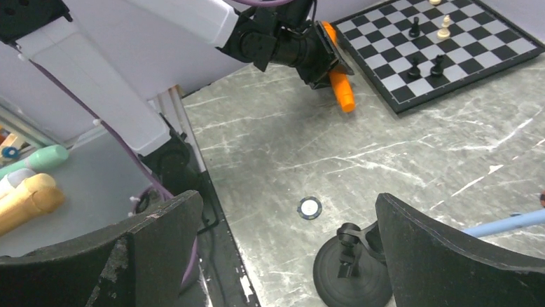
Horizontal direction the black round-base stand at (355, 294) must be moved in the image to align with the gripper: left.
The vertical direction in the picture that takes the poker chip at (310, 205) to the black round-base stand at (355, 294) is down.
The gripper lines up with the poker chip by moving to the right.
